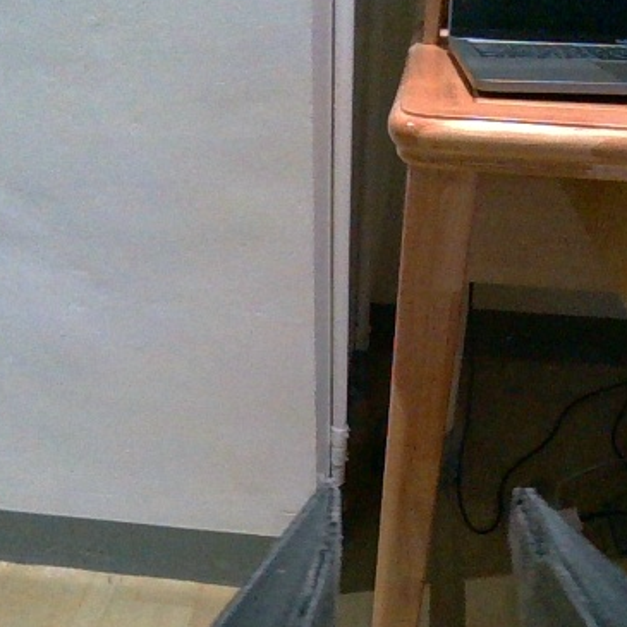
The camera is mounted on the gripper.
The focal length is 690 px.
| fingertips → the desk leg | 37.3 cm |
